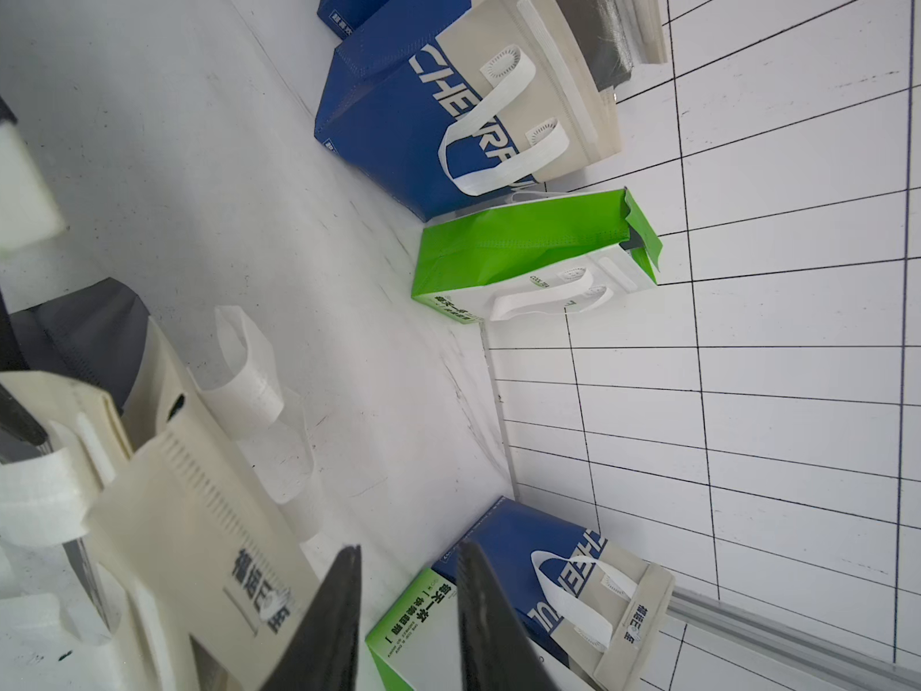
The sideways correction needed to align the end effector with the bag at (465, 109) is 4.9 cm to the right.
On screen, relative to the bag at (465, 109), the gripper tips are lower.
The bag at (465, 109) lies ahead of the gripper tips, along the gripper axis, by 35.2 cm.
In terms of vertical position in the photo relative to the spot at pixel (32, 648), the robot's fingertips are further up.
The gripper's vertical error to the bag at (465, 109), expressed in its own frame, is 11.1 cm up.
